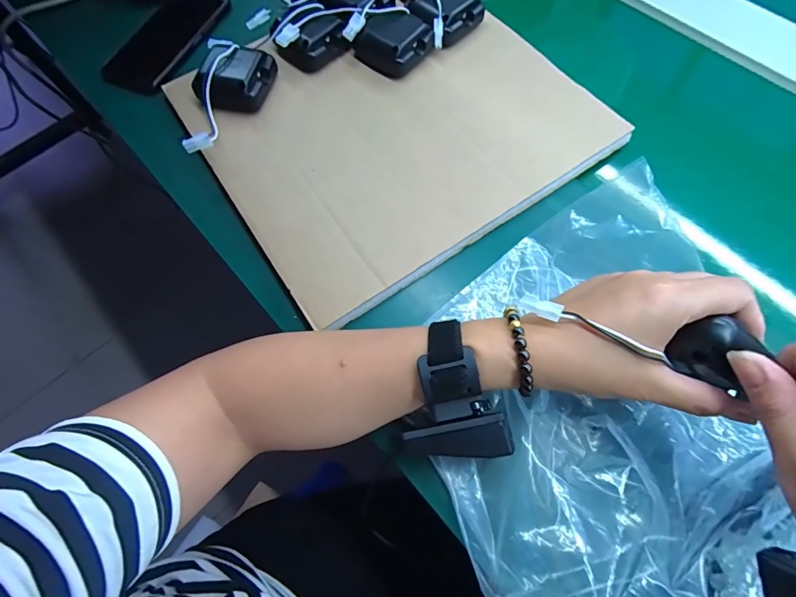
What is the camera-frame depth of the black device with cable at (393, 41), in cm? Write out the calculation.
Opposite edges: (367, 18), (426, 55)
Actual size across the line of sight ≈ 7.3 cm
Size in pixels = √((426 - 367)² + (55 - 18)²) = 70 px
Focal length ≈ 390 px
Distance = focal length · actual size / size in pixels = 390 · 7.3 / 70 = 40.7 cm
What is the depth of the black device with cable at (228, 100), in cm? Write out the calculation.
Opposite edges: (229, 40), (192, 153)
Actual size across the line of sight ≈ 11.8 cm
Size in pixels = √((229 - 192)² + (153 - 40)²) = 119 px
Distance = focal length · actual size / size in pixels = 390 · 11.8 / 119 = 38.7 cm
